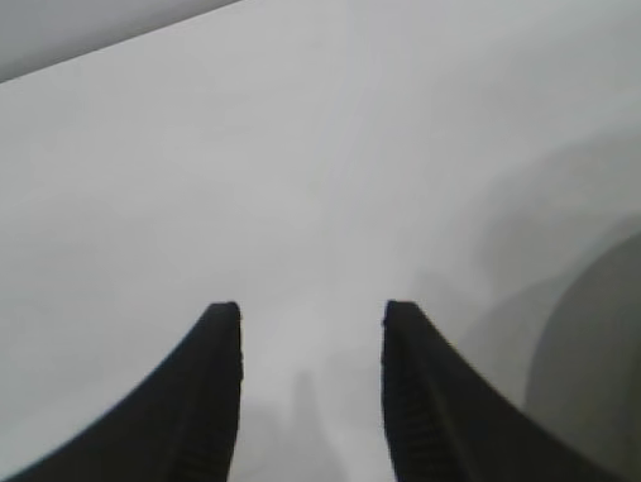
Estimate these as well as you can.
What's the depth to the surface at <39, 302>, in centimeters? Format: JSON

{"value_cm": 28}

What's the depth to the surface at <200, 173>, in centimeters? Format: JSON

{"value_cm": 31}

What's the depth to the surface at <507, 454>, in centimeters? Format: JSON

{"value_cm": 7}

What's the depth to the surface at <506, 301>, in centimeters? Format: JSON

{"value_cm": 29}

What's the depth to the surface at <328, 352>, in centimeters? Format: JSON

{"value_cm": 28}

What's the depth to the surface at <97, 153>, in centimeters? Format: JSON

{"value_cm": 31}

